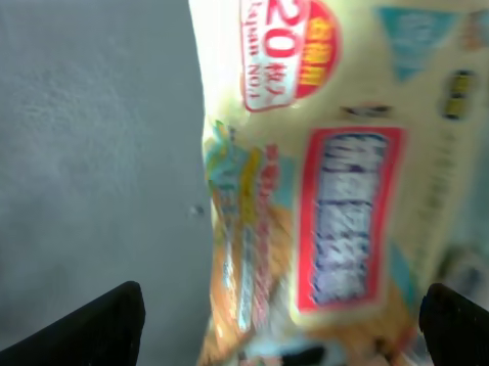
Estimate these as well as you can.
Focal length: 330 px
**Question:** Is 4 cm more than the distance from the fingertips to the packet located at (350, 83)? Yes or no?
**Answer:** No

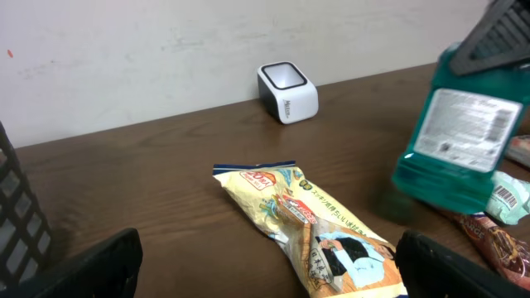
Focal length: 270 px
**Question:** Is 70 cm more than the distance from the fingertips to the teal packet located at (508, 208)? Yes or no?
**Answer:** Yes

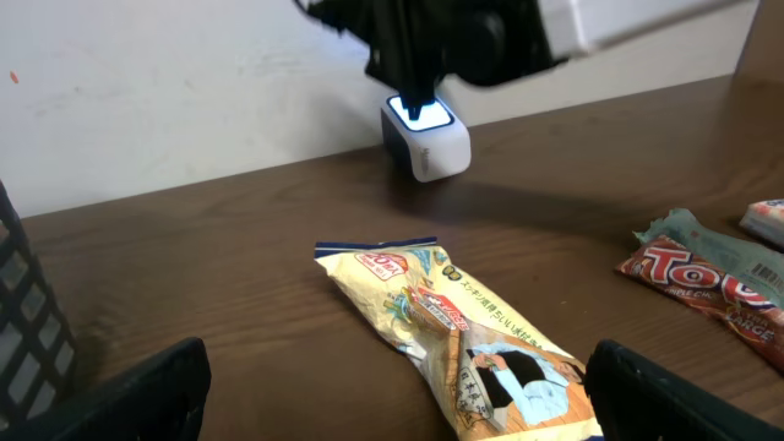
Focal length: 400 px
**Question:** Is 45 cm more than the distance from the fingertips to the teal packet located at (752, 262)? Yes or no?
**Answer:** Yes

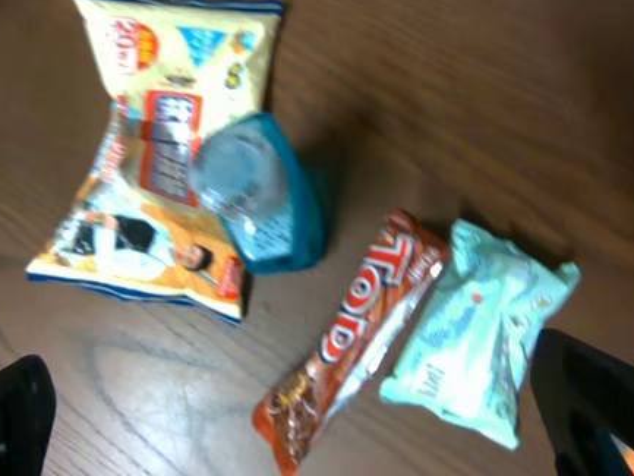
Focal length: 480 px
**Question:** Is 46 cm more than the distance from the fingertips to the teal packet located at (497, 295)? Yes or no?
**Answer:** Yes

